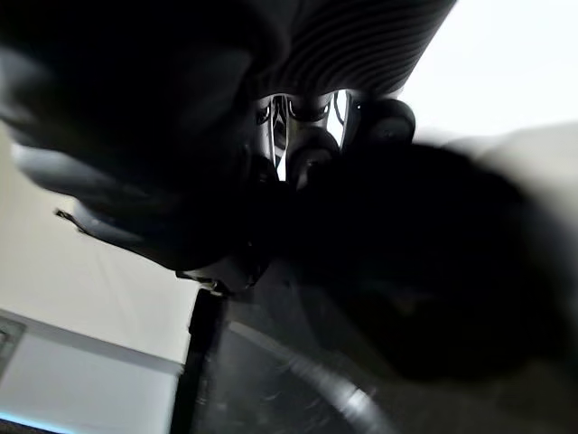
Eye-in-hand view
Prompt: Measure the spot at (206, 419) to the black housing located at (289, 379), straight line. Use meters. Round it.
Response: 0.03m

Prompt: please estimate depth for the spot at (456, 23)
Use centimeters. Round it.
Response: 17cm

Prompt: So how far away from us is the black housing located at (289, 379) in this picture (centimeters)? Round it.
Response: 7cm

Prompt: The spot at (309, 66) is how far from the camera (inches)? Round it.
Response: 3in

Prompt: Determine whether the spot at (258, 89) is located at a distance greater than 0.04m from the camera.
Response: yes

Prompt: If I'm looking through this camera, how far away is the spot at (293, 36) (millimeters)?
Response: 60mm

